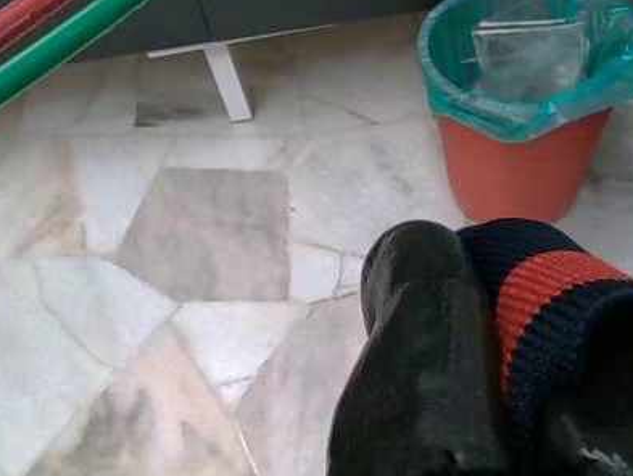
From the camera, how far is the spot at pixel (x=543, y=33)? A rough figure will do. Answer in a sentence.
The camera sees the spot at pixel (x=543, y=33) at a depth of 710 millimetres.
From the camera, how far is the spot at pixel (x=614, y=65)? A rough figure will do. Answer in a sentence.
The camera sees the spot at pixel (x=614, y=65) at a depth of 684 millimetres.
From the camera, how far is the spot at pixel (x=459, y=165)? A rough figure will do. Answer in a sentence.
The camera sees the spot at pixel (x=459, y=165) at a depth of 851 millimetres.
